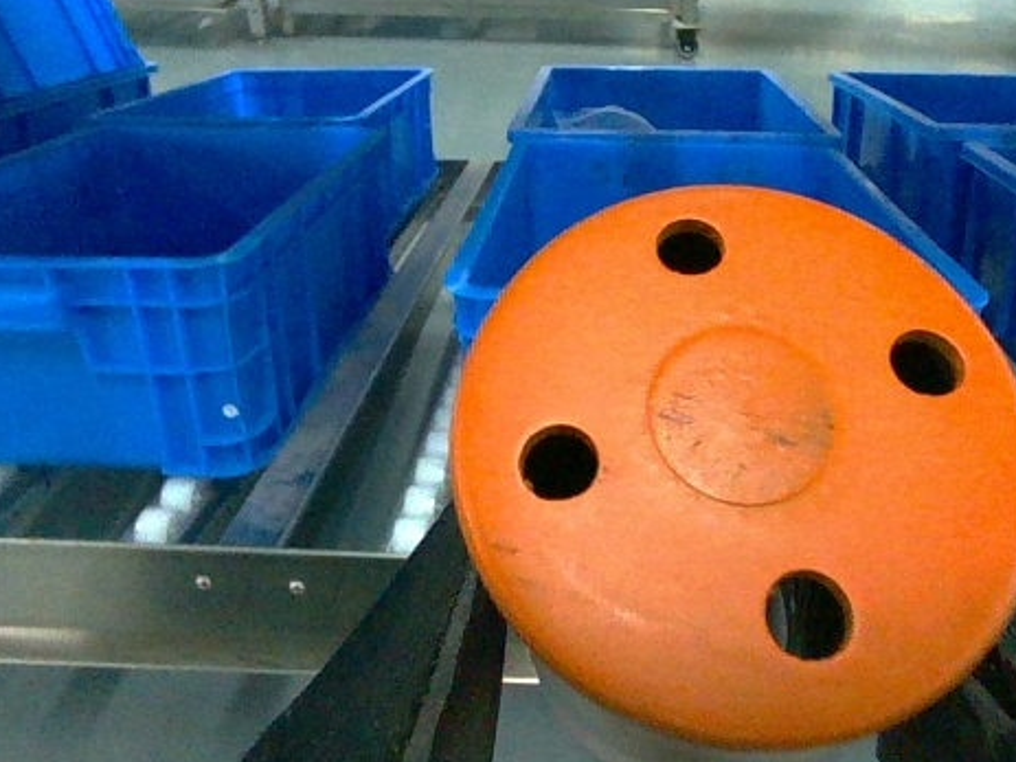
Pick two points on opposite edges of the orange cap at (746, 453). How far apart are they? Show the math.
Actual size ≈ 4.2 cm
Opposite edges: (746, 187), (746, 747)
Size in the image = 747 - 187 = 560 px
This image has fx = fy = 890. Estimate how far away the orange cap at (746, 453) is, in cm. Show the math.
Depth = focal length * actual size / size in the image = 890 * 4.2 / 560 = 6.7 cm
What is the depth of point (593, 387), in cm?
6.7
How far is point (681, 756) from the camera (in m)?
0.07
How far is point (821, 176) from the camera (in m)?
0.88
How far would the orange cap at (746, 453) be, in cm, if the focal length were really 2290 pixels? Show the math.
Depth = focal length * actual size / size in the image = 2290 * 4.2 / 560 = 17.2 cm
